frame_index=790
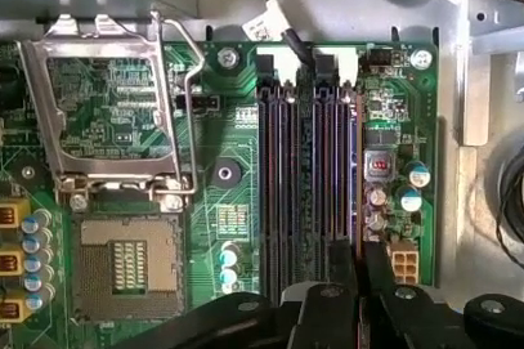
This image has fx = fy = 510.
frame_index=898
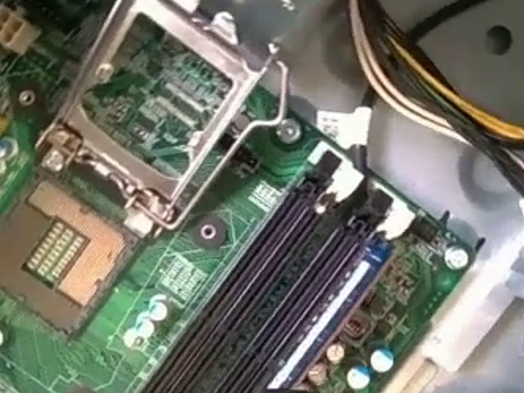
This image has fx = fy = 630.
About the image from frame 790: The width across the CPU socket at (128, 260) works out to 4.1 centimeters.
